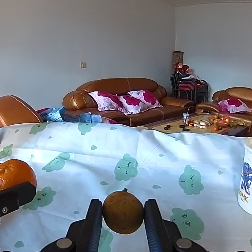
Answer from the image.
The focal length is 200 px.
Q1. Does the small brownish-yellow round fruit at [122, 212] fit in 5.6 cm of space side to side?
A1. Yes.

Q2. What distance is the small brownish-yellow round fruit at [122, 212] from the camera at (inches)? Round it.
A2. Around 4 in.

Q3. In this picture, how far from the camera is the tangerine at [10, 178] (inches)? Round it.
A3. Around 6 in.

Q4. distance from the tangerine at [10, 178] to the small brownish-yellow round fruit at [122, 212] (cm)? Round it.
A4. Around 10 cm.

